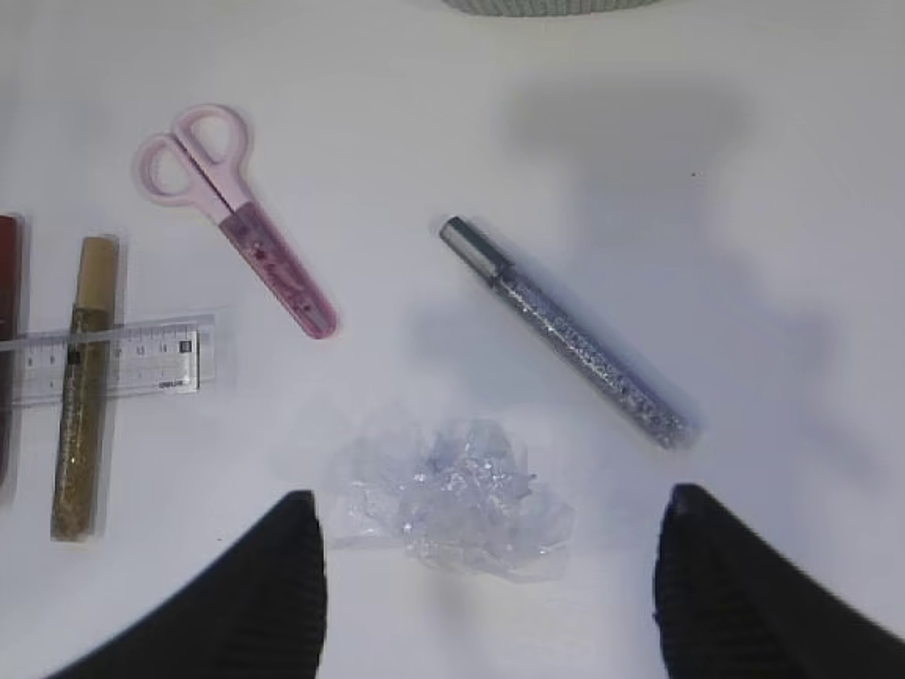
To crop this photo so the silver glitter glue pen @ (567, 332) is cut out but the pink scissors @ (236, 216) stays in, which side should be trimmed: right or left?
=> right
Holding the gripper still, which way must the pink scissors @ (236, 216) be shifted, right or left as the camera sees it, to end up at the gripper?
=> right
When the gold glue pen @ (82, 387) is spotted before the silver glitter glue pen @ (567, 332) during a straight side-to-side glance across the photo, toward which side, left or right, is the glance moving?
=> right
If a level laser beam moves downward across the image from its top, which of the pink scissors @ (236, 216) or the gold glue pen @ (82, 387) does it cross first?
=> the pink scissors
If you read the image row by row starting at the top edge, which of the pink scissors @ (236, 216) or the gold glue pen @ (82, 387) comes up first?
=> the pink scissors
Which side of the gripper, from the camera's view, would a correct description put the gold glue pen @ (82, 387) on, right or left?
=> left
